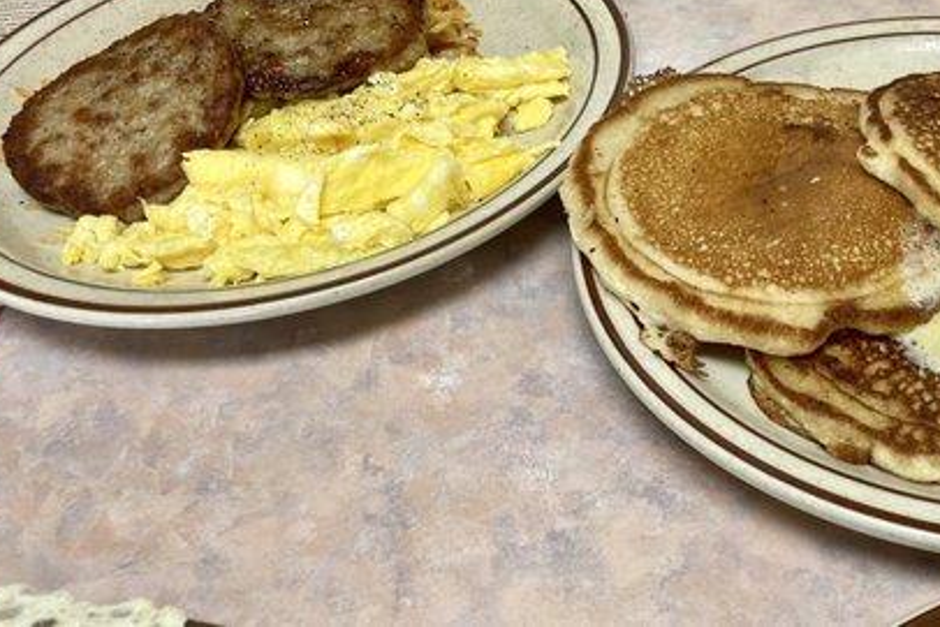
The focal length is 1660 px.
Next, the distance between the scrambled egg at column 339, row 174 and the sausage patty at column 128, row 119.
About 106 millimetres
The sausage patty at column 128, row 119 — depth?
About 661 millimetres
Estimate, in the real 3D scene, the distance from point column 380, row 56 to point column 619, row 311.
About 198 millimetres
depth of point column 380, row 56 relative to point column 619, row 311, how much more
About 146 millimetres
